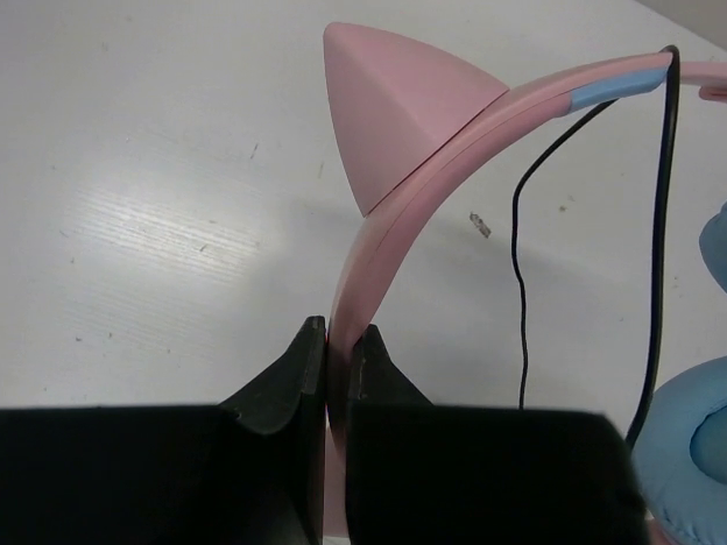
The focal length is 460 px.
- how far away is point (72, 37) from point (426, 205)
In inches, please.
- 17 inches
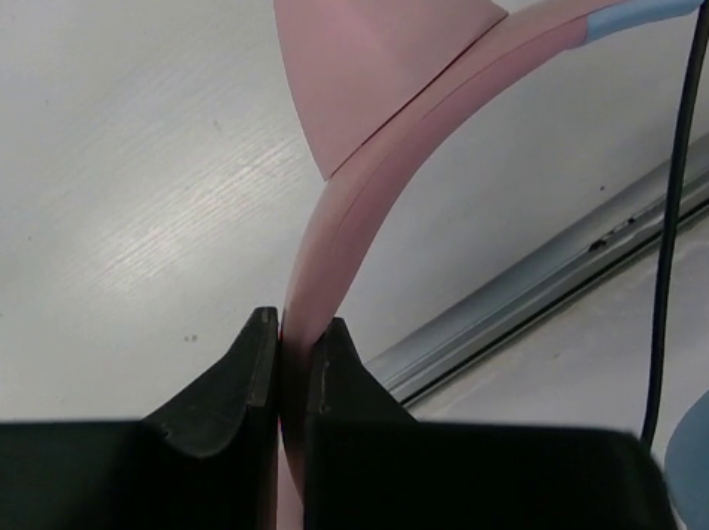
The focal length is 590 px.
- how far away is point (350, 196) from point (666, 60)
In inches, please.
- 13 inches
